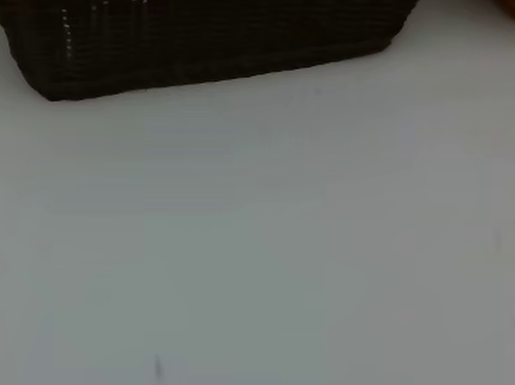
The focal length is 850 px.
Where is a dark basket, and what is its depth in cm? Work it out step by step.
Location: (192, 14)
Edge pixels: (2, 23), (402, 23)
Size in the image = 402 - 2 = 400 px
True size ≈ 24.8 cm
Distance from the camera = focal length × true size / size in the image = 850 × 24.8 / 400 = 52.7 cm
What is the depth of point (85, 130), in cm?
52.9
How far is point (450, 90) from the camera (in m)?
0.56
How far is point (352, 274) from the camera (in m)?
0.46
